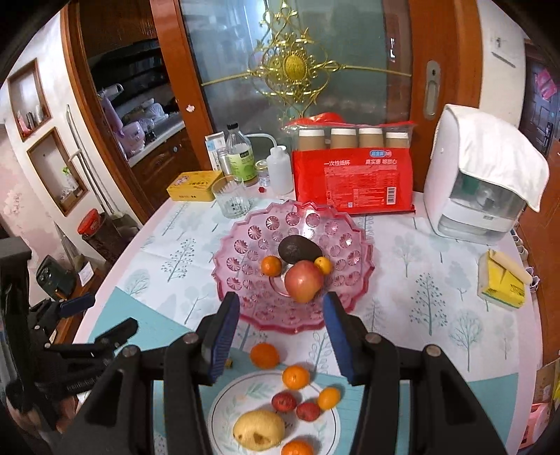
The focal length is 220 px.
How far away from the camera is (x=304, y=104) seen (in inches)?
19.41

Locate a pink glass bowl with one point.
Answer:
(241, 252)

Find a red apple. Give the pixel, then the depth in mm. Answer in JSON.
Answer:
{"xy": [303, 280], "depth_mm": 328}

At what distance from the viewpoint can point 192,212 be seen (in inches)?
23.17

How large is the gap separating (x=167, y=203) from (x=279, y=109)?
473mm

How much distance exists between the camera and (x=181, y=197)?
63.5 cm

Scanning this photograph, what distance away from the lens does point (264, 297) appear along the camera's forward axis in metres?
0.369

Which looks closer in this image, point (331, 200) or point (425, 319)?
point (425, 319)

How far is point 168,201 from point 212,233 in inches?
11.52

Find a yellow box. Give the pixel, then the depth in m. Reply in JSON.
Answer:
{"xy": [194, 186], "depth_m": 0.601}

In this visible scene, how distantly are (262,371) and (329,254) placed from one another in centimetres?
24.9

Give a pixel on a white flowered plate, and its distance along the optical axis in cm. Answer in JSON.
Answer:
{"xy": [224, 410], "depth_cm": 25.4}

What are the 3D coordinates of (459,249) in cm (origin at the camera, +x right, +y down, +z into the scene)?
(42.2, 1.9, 37.5)

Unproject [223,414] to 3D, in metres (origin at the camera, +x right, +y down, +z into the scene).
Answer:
(-0.091, 0.277, 0.248)

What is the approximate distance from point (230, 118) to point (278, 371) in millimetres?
683

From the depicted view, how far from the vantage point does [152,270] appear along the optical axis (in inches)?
18.31

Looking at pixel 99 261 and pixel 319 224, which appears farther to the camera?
pixel 99 261

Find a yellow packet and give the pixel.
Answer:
(500, 284)

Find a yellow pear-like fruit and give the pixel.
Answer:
[259,429]

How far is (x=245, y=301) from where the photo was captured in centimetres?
33.9

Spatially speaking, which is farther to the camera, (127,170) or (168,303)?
(127,170)

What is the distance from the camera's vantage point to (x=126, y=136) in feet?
3.358

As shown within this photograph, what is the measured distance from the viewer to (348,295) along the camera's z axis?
0.309 meters
